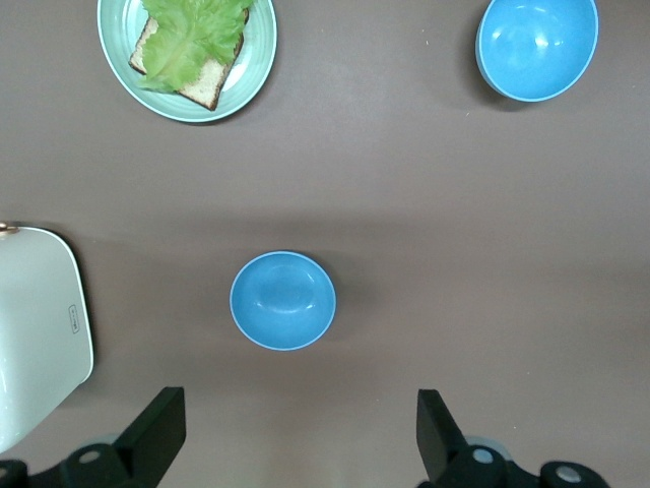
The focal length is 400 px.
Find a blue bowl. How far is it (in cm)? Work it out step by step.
Position in the image: (282, 297)
Endpoints: (231, 300), (335, 300)
Size in the image = 335 - 231 = 104 px
True size: about 13.4 cm
Distance = focal length * true size / size in the image = 400 * 13.4 / 104 = 51.5 cm
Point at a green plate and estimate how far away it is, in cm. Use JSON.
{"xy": [120, 17], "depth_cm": 44.3}
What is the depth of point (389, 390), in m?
0.595
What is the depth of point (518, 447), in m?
0.631
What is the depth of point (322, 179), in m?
0.507
